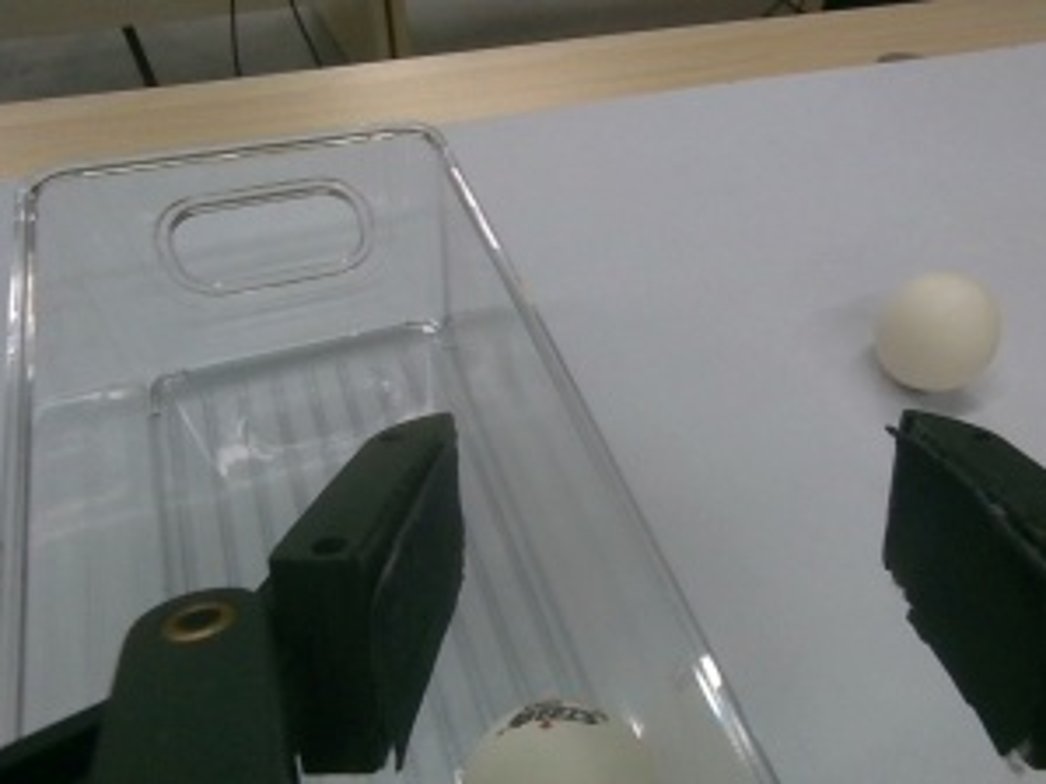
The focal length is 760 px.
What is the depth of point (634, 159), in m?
0.34
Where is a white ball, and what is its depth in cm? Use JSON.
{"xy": [939, 327], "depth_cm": 24.2}
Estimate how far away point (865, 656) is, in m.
0.20
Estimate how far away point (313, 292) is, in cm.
23.7
